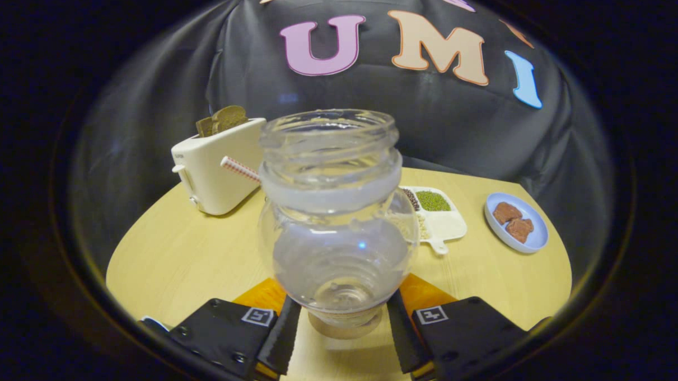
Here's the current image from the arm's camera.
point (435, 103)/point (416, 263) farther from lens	point (435, 103)
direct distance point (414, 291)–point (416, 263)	5.5 inches
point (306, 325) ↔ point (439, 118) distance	25.5 inches
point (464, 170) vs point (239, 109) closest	point (239, 109)
